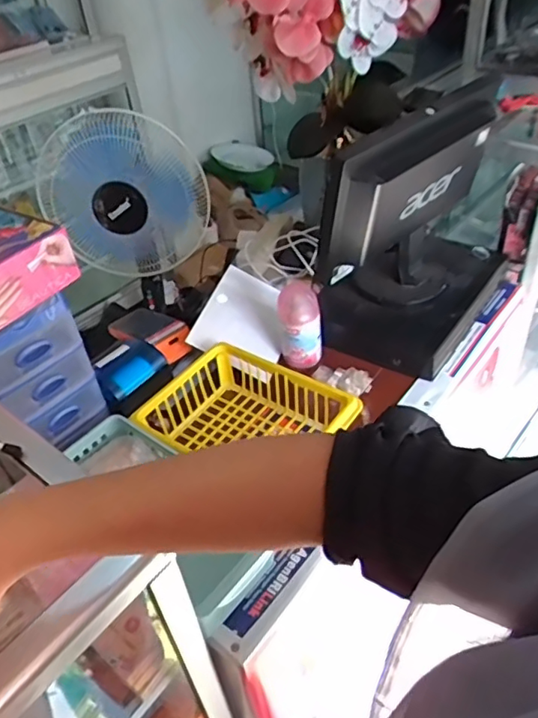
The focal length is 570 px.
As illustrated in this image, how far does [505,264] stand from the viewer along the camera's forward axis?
3.270 ft

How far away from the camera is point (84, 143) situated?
1323 millimetres

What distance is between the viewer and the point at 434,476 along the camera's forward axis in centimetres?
35.4

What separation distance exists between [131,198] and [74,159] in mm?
178

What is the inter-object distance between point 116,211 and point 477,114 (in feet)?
2.77

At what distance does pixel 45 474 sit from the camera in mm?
492

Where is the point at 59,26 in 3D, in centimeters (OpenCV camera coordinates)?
(-72.1, -114.5, 195.5)

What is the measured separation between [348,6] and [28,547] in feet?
2.69

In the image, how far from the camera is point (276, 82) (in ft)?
3.16

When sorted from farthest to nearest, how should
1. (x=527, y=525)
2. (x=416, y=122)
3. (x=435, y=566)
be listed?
(x=416, y=122) > (x=435, y=566) > (x=527, y=525)

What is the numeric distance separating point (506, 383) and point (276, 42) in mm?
1111

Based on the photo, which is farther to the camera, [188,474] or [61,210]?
[61,210]

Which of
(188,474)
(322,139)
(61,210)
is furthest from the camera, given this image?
(61,210)

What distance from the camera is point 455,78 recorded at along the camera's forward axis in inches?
42.82

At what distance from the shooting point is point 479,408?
1.62 meters

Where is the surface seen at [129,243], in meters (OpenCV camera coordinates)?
(-0.363, -0.299, 1.475)

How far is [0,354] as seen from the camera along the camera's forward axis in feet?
2.13

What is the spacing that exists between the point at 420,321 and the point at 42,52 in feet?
5.53

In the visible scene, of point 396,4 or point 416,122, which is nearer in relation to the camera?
point 416,122

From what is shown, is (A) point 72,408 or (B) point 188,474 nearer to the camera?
(B) point 188,474

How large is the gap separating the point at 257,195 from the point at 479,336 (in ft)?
6.48

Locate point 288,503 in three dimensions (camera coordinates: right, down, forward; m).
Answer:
(0.013, 0.094, 0.372)

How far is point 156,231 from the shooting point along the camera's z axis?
2.19 m
